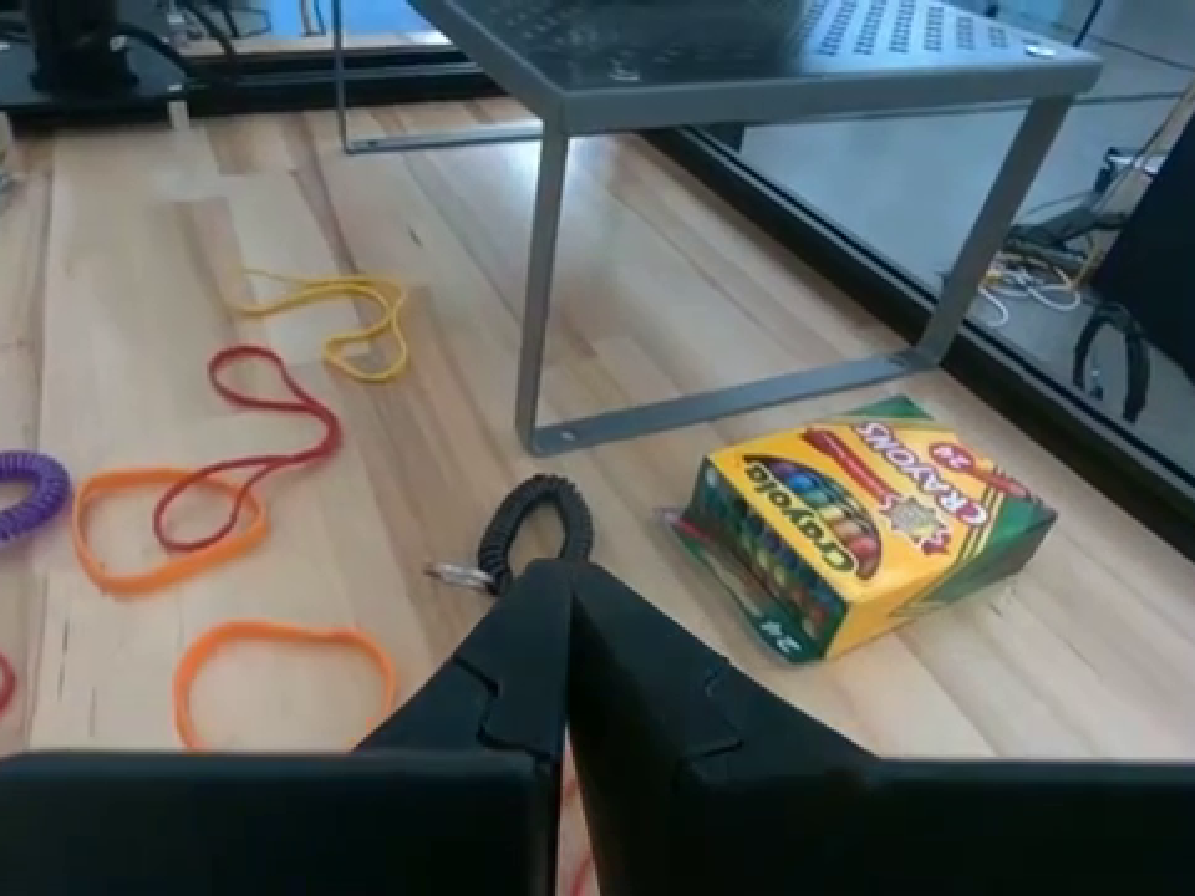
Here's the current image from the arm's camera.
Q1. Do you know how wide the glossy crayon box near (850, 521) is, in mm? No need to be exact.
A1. 75

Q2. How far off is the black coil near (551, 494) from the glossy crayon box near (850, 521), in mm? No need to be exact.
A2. 99

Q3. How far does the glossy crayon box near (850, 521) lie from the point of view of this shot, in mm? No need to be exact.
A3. 258

